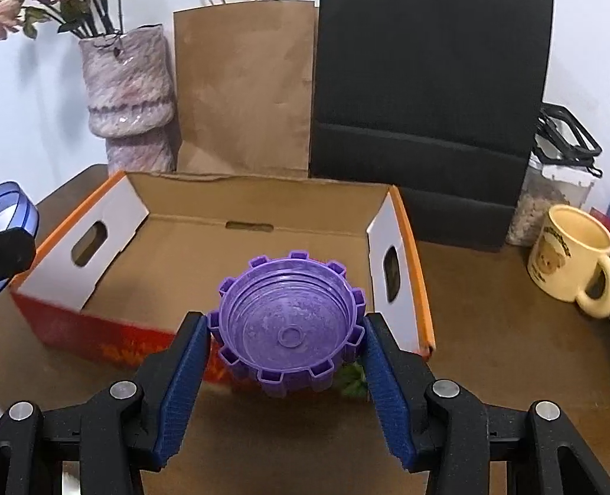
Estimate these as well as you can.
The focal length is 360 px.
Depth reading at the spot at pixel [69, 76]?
51.0 centimeters
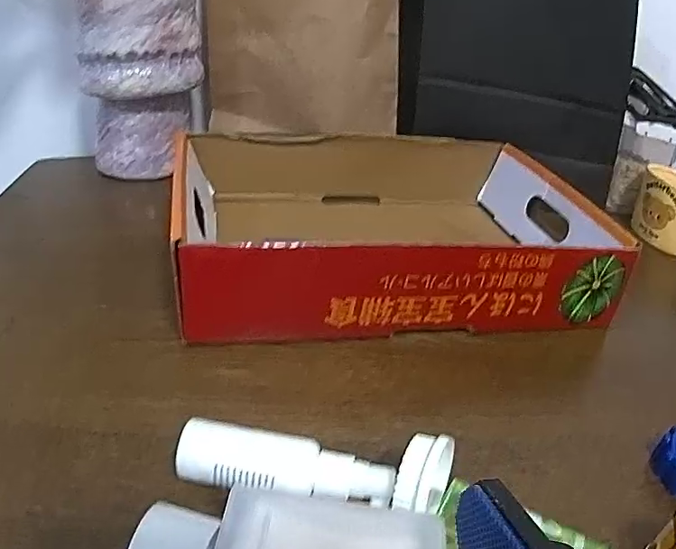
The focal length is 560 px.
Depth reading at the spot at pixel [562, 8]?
49.6 centimeters
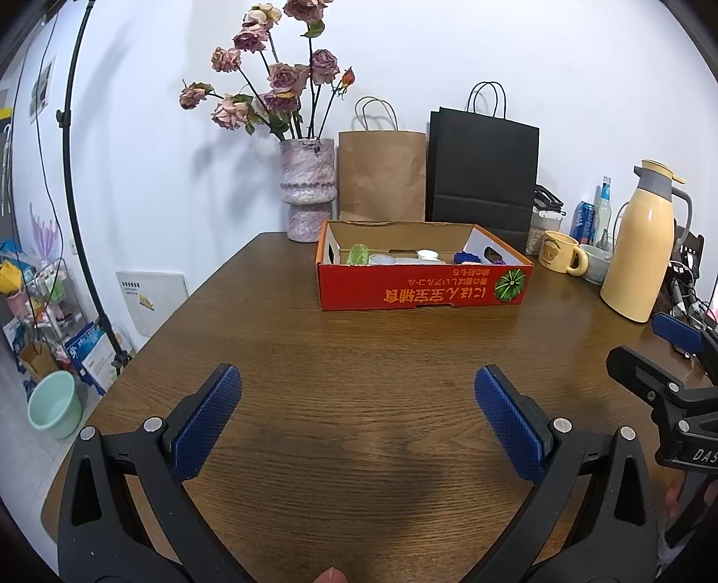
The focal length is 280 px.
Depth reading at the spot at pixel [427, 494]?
15.3 centimeters
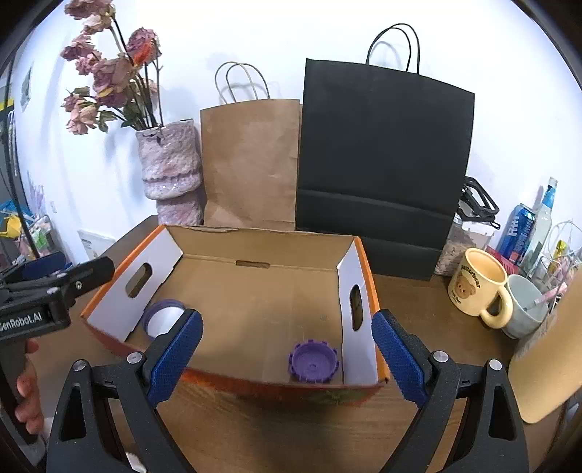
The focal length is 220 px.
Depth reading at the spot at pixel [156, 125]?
30.2 centimeters
